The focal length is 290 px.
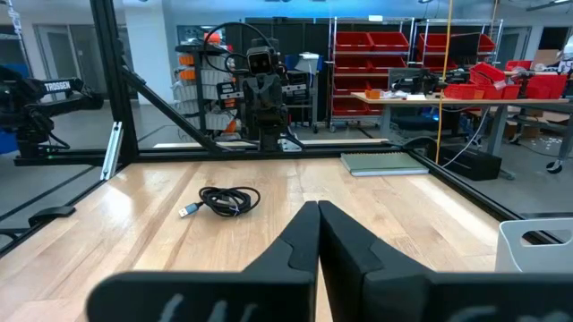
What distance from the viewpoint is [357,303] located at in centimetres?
6.2

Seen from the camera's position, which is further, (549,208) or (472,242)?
(549,208)

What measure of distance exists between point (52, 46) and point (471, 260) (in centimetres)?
576.3

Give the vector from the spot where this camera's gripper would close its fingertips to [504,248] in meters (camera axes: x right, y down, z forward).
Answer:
(0.198, 0.064, 0.168)

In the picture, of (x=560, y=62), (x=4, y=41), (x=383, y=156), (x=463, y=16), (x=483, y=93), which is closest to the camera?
(x=383, y=156)

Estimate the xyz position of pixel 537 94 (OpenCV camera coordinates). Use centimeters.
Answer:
(210.7, -58.1, 242.0)

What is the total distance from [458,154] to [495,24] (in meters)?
2.964

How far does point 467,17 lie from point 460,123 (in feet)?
6.766

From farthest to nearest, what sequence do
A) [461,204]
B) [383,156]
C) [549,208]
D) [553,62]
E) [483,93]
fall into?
[553,62] → [483,93] → [549,208] → [383,156] → [461,204]

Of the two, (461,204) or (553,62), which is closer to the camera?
(461,204)

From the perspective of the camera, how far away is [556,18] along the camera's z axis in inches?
166.55

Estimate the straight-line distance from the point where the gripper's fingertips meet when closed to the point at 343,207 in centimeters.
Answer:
40.0

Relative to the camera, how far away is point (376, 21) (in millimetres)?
4140

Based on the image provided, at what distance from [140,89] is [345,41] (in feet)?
12.549

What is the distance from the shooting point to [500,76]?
2.387 meters

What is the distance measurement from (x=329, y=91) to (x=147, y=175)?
3.862m

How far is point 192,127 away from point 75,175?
2.629m

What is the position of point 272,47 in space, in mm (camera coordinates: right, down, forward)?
(-31, -235, 589)

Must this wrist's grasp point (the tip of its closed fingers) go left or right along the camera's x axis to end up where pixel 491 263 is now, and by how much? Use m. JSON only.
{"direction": "right", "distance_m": 0.241}

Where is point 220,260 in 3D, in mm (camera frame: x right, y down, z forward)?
(-86, 124, 369)

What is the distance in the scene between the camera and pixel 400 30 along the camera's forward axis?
4158mm

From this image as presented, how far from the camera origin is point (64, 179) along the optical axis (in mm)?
2690

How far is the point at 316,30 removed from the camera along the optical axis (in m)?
3.979

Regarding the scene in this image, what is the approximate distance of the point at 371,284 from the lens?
54mm

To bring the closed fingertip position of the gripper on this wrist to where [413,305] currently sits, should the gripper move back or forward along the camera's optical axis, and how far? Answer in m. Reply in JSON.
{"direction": "back", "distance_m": 0.070}

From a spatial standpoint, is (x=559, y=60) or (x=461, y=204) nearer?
(x=461, y=204)

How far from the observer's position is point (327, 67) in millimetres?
4126
